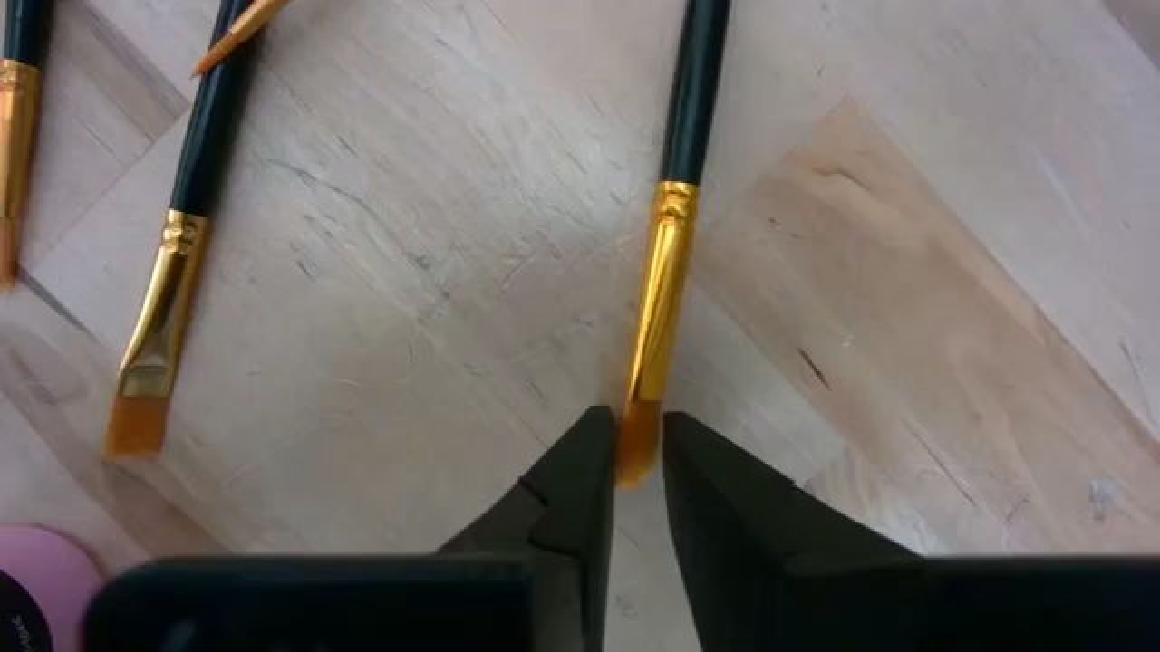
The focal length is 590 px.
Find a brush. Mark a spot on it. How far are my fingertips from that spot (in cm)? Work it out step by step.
Where the fingertips would meet: pixel (639, 434), depth ~ 11.0 cm
Brush: pixel (147, 377), depth ~ 10.7 cm
Ahead = object depth - fingertip depth = 10.7 - 11.0 = -0.3 cm
Right of the fingertips ~ -9.1 cm
Down from the fingertips ~ -1.1 cm
Distance = sqrt(ahead**2 + right**2 + down**2) = sqrt((-0.3)**2 + (-9.1)**2 + (-1.1)**2) = 9.2 cm
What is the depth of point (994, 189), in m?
0.108
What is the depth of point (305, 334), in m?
0.108
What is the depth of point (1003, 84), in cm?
10.6
